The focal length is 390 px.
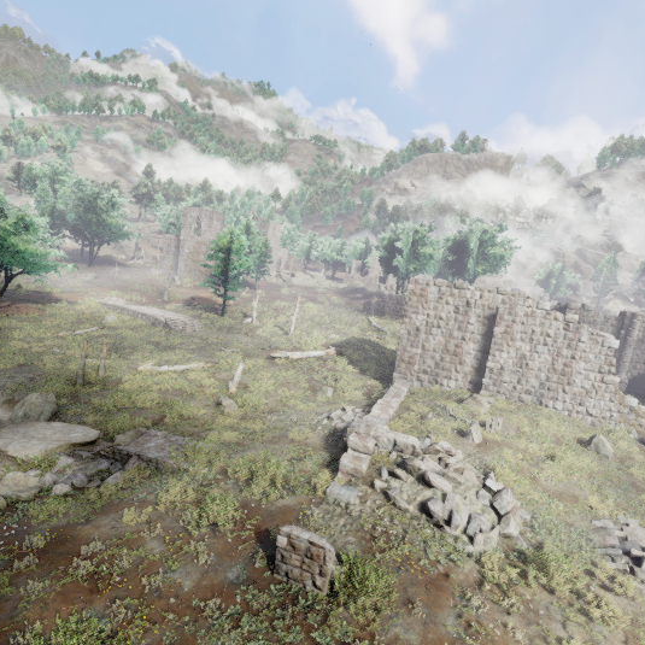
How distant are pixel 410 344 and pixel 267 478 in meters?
13.2

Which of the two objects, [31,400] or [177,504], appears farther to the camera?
[31,400]

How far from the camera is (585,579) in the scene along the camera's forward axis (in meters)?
9.37

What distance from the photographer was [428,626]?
7.67 m

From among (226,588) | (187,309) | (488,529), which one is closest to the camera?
(226,588)

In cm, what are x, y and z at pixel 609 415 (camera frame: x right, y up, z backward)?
(1521, -494, -1919)

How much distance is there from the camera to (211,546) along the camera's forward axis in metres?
9.14

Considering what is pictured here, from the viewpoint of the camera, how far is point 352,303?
169 ft

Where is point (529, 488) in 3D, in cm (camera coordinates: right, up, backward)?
(743, -598, -1299)

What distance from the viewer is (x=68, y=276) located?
194 feet

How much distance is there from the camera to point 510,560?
992 cm

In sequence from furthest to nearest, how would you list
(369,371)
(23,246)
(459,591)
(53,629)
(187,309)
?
(187,309) > (23,246) > (369,371) > (459,591) > (53,629)

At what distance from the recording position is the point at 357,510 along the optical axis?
35.0 feet

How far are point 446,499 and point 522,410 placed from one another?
35.9 ft

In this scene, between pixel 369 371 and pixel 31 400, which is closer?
pixel 31 400

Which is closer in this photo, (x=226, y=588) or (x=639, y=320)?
(x=226, y=588)

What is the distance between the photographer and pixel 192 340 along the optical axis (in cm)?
3316

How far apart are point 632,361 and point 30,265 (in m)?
51.1

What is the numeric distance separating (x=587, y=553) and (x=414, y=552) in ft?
18.1

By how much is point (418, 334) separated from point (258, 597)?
650 inches

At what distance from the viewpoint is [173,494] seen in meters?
10.8

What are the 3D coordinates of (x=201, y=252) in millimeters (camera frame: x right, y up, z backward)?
(-19019, 10892, -63827)

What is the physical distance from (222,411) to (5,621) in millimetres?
11487
